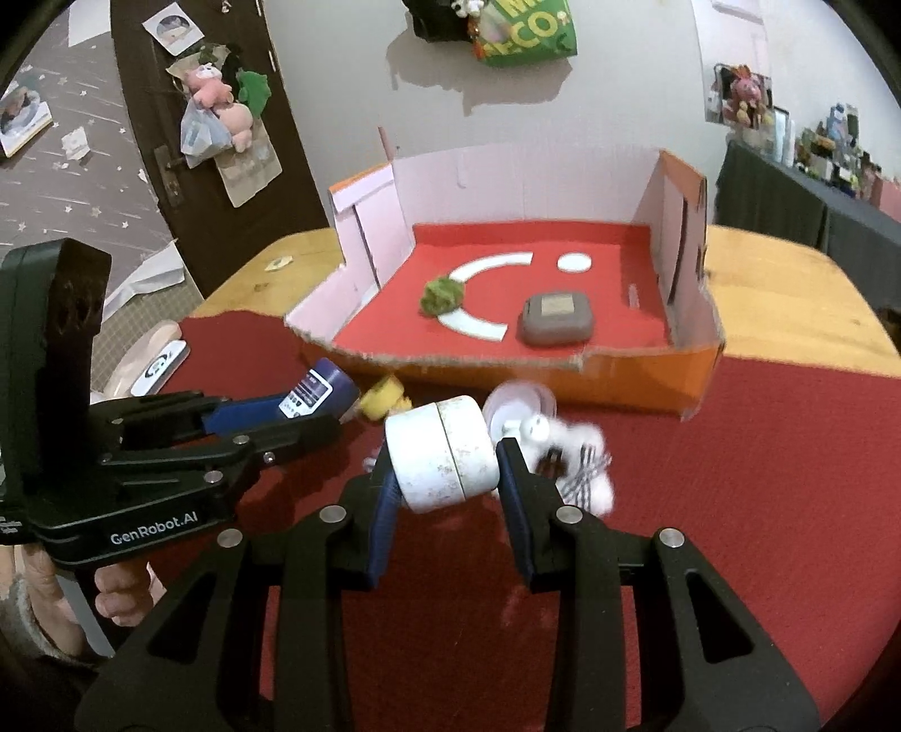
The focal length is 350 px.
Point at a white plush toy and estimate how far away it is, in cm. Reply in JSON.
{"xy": [580, 456], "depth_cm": 15.2}
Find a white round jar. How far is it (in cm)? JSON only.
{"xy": [442, 462], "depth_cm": 10.0}
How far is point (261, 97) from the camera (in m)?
0.993
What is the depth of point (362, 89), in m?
1.107
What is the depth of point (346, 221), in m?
0.284
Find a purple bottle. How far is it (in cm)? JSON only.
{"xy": [318, 394], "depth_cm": 15.4}
